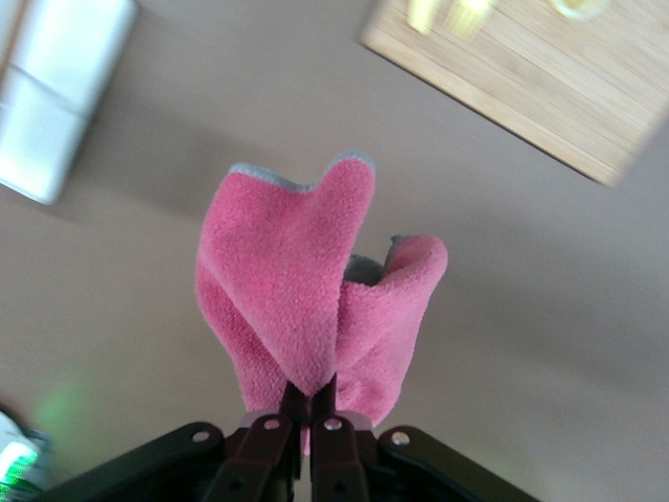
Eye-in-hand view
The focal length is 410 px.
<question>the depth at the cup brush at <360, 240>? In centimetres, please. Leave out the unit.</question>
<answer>Not in the image.</answer>
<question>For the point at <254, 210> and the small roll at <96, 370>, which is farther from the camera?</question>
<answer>No small roll in view.</answer>
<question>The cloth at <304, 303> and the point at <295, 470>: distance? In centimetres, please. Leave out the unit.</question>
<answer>5.3</answer>
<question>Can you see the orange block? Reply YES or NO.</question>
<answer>NO.</answer>
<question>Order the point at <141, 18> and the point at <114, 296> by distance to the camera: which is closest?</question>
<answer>point at <141, 18></answer>
